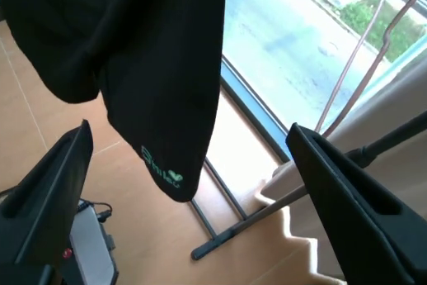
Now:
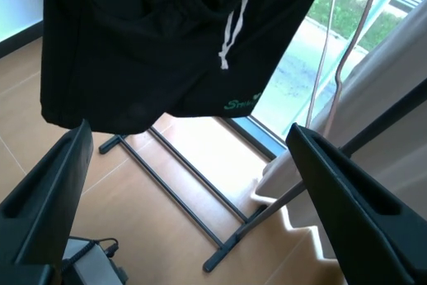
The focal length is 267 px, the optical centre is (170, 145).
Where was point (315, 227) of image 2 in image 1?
[315, 240]
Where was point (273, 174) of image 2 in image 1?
[282, 177]
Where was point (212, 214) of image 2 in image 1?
[212, 204]
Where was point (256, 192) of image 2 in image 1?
[261, 192]
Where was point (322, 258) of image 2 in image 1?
[315, 272]
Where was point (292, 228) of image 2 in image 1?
[290, 236]
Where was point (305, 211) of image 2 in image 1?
[308, 222]
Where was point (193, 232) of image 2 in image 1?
[189, 217]
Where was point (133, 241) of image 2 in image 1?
[128, 213]
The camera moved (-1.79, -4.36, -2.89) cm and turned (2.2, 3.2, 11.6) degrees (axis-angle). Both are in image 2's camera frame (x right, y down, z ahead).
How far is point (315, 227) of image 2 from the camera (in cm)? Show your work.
Match in image 1: (315, 240)
Lens distortion: small
With the camera's turn undone = (315, 240) rotated by (-2.2, -3.2, -11.6) degrees = (315, 219)
Shift in y = 219 - 227 = -8 px, too small to triangulate
Depth: about 122.4 cm
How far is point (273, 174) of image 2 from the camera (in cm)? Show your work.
Match in image 1: (282, 177)
Lens distortion: small
With the camera's turn undone = (282, 177) rotated by (-2.2, -3.2, -11.6) degrees = (270, 165)
Shift in y = 165 - 174 = -9 px, too small to triangulate
Depth: about 118.2 cm
